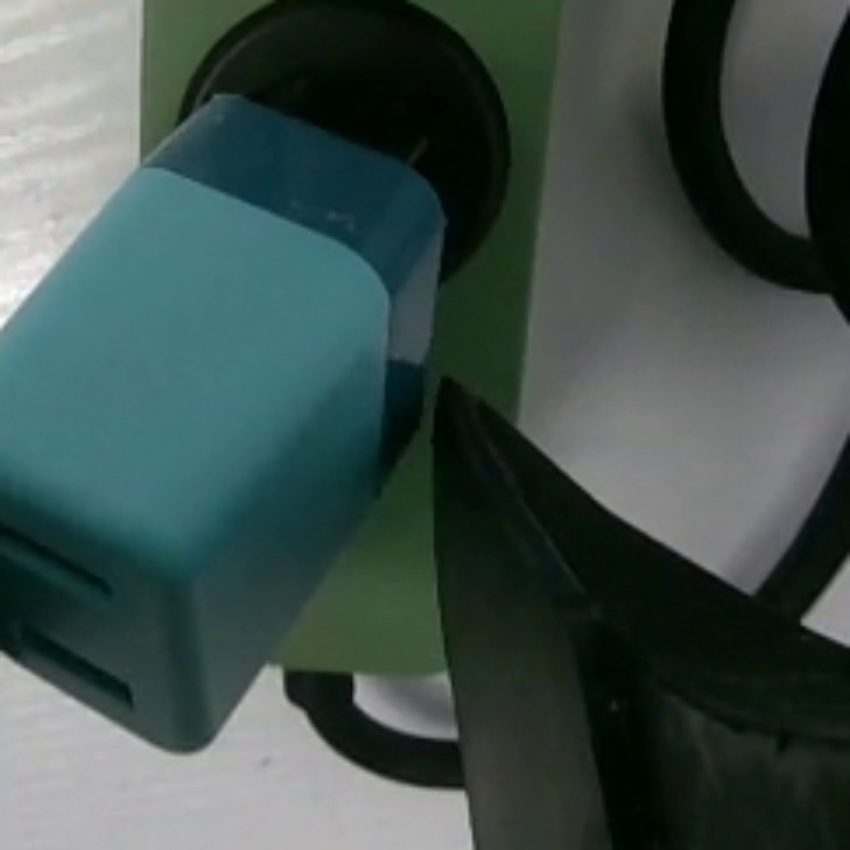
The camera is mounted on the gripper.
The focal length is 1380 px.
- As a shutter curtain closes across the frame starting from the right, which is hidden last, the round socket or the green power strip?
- the green power strip
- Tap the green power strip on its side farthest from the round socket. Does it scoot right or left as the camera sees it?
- right
